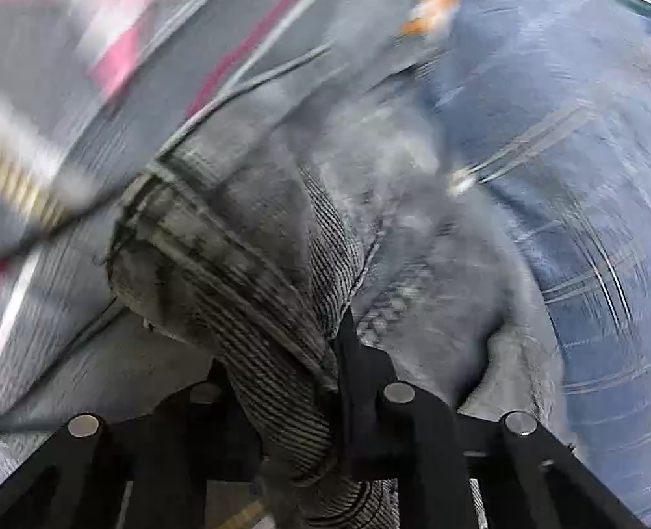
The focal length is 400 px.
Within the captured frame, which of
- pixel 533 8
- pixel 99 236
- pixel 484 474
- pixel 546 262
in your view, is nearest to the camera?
pixel 484 474

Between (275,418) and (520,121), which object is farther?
(520,121)

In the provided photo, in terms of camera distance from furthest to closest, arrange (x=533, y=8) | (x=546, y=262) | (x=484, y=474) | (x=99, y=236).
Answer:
(x=546, y=262) > (x=533, y=8) > (x=99, y=236) > (x=484, y=474)

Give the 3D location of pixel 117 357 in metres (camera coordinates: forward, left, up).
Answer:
(0.130, 0.075, -0.036)

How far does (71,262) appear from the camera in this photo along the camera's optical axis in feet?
0.381

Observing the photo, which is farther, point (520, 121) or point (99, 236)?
point (520, 121)

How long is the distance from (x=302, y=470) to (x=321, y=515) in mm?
17

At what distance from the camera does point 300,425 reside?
0.087 meters

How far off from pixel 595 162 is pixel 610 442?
1.344 ft

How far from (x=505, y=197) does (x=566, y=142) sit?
8.6 centimetres

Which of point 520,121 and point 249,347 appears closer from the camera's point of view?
point 249,347

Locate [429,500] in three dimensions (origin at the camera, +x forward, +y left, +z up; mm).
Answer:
(56, -17, -39)

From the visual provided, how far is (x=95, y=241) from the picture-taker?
123mm

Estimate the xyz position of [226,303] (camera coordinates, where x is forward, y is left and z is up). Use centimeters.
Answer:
(8.7, 2.2, -0.9)

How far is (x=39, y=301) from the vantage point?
4.16 inches

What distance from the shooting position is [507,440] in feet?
0.229

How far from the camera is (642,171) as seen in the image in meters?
0.310

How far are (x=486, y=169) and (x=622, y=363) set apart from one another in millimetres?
315

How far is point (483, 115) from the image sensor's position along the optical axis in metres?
0.347

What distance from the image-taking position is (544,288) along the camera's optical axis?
40.2 centimetres

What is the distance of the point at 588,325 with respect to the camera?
397 mm

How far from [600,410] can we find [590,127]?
37.9 centimetres
